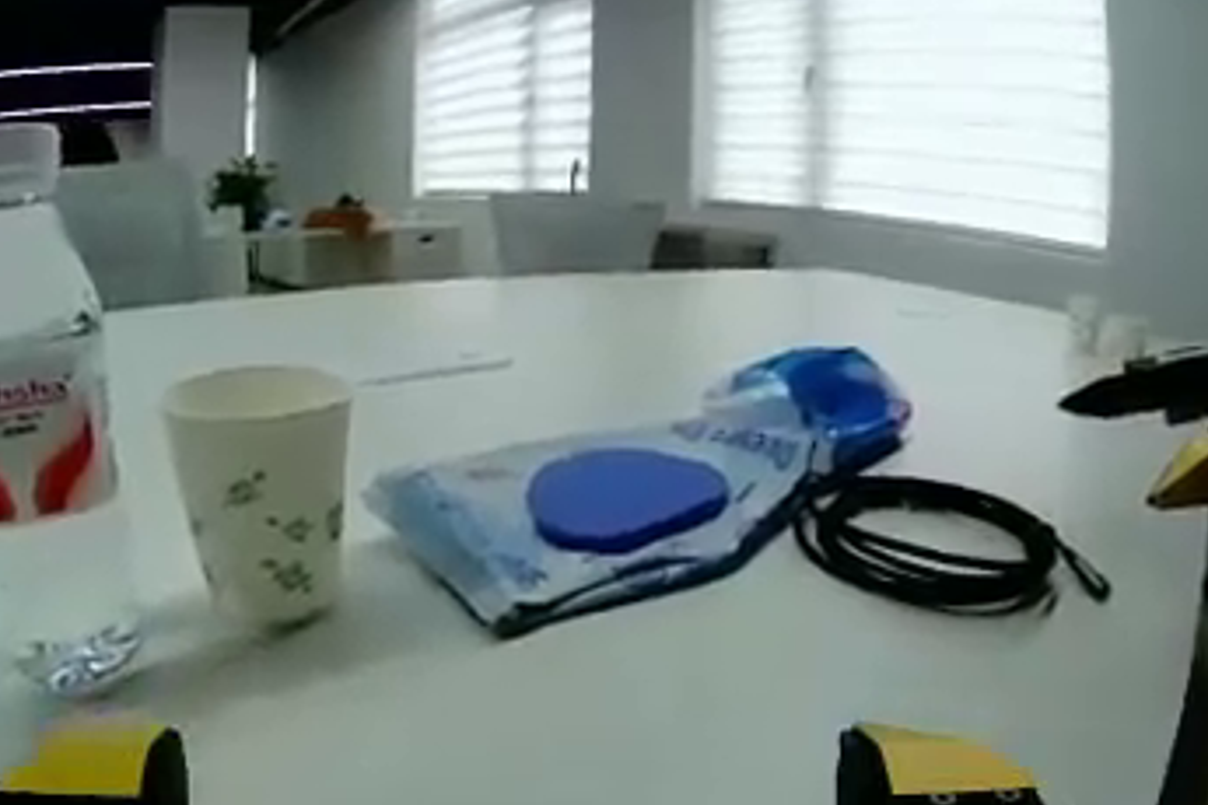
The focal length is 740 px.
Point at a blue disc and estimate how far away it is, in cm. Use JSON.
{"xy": [618, 502], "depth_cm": 33.8}
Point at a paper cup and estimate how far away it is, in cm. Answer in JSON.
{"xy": [257, 435], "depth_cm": 22.0}
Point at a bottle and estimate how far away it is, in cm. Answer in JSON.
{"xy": [19, 337], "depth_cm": 16.7}
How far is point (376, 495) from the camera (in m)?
0.312
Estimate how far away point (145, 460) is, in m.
0.407
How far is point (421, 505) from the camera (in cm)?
30.6
